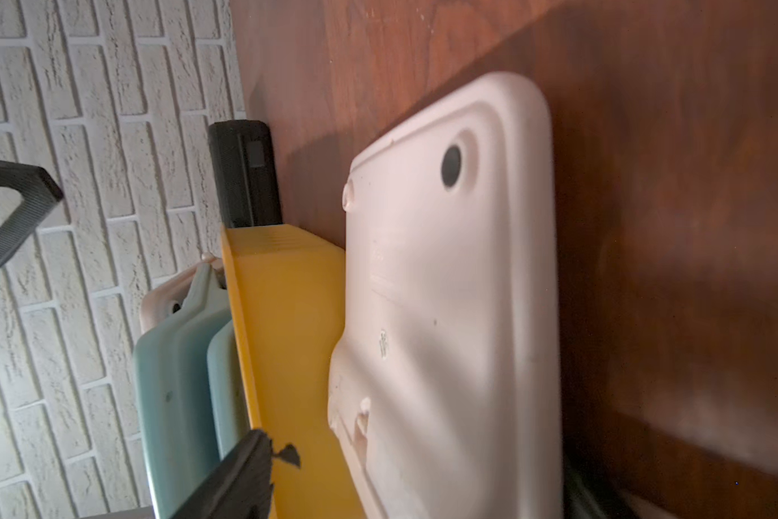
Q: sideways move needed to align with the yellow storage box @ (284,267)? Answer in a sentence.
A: It comes to 58 mm to the left.
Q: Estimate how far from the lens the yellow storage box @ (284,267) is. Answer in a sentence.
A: It's 181 mm away.
